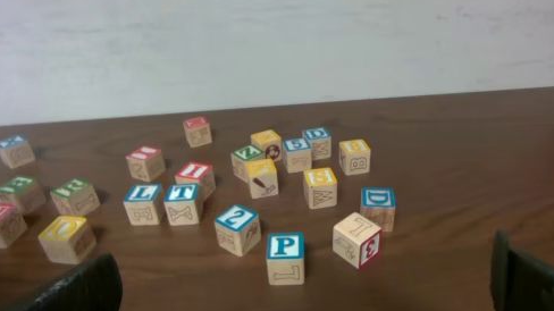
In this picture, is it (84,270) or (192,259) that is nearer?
(84,270)

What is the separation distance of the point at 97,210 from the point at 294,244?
0.235 m

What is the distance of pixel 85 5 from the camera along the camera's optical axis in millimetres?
540

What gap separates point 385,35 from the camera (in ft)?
1.881

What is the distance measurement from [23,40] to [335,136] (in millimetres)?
476

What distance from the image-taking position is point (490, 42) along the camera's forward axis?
584 millimetres

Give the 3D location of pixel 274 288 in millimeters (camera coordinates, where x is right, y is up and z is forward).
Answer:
(-2, -109, 302)

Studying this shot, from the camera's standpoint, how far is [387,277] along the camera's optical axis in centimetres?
30.1

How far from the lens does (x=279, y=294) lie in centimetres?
29.7

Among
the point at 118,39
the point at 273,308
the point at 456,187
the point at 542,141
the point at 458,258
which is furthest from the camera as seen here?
the point at 118,39

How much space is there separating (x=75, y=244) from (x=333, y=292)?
0.227 metres

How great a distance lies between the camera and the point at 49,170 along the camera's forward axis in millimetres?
492

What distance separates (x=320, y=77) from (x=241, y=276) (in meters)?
0.383

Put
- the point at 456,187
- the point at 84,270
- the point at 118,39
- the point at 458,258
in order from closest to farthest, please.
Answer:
the point at 84,270 < the point at 458,258 < the point at 456,187 < the point at 118,39

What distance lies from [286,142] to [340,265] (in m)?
0.177

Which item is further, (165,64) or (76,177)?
(165,64)

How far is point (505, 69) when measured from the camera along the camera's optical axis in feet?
1.995

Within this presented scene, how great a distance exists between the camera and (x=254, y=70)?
59.4 cm

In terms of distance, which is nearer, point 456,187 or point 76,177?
point 456,187

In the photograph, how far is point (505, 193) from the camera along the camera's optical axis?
0.382 m

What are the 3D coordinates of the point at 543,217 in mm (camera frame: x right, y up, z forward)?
(264, -61, 344)

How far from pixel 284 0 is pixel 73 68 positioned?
338mm

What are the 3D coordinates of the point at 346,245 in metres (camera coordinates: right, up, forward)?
(0.060, -0.076, 0.309)
